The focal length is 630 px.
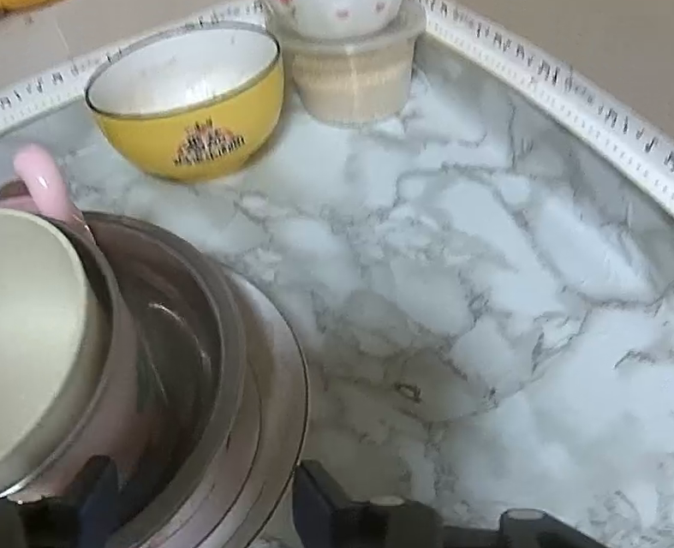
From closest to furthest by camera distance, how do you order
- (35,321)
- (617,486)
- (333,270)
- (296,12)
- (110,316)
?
1. (110,316)
2. (35,321)
3. (617,486)
4. (333,270)
5. (296,12)

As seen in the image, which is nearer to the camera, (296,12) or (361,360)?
(361,360)

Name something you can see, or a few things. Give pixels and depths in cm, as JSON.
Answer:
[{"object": "marble worktop", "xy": [519, 297], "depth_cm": 32.8}]

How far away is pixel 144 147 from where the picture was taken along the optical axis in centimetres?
37.0

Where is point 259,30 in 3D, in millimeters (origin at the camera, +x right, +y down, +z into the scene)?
(-48, -170, 420)

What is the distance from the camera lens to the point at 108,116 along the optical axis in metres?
0.359

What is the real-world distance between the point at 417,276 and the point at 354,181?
0.095 metres

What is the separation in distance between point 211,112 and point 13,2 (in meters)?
0.202

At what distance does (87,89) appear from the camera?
1.274 feet

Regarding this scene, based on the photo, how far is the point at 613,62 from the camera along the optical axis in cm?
30.8

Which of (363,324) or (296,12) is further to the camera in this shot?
(296,12)

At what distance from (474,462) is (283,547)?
0.089m

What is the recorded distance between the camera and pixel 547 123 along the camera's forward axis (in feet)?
1.184

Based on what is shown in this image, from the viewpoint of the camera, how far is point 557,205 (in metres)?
0.374

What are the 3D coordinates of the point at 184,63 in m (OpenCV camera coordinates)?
(-0.108, -0.159, 0.450)

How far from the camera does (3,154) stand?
0.437 m

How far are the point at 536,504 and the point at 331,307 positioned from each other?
147mm

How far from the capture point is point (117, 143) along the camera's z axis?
379 millimetres
